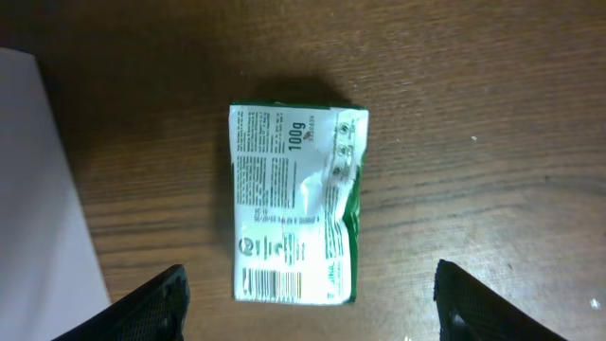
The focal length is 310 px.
The left-right offset of the green-and-white packet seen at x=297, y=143 with respect to the end effector is 0.1cm left.
To be level with the green-and-white packet, the gripper must still advance 4.0cm.
In the wrist camera frame, the gripper points at the green-and-white packet by going up.
